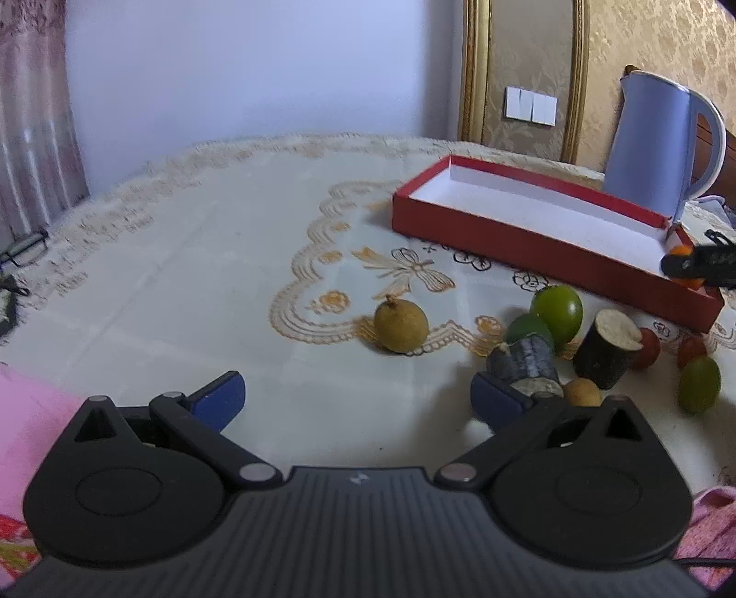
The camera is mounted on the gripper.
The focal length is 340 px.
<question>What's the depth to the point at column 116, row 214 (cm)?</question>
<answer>about 34.9 centimetres</answer>
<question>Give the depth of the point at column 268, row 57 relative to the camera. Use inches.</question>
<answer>about 29.7 inches</answer>
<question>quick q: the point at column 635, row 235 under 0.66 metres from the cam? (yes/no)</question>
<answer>yes</answer>
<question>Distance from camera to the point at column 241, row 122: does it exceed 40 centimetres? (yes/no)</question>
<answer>yes</answer>
